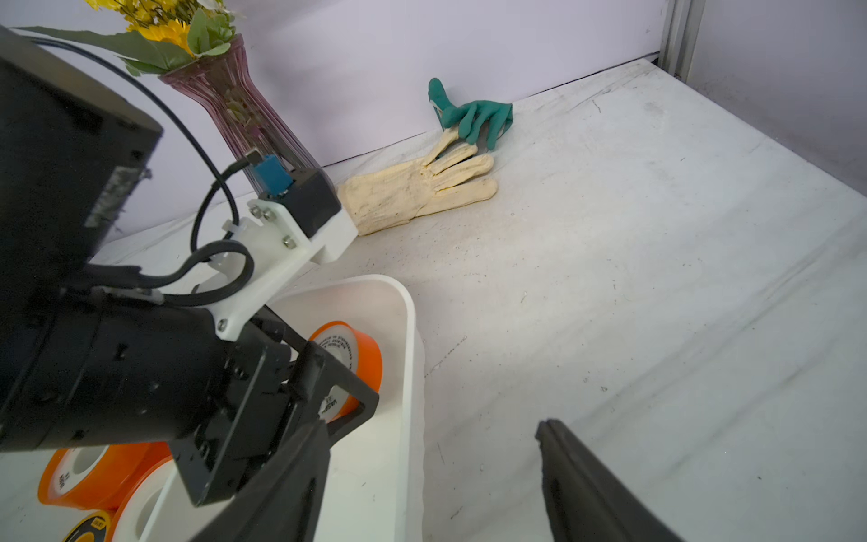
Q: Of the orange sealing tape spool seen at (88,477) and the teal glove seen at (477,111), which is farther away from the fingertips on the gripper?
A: teal glove
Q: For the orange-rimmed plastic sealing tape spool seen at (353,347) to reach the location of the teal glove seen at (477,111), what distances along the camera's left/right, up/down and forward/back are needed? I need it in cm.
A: 12.1 right, 25.2 up, 19.6 forward
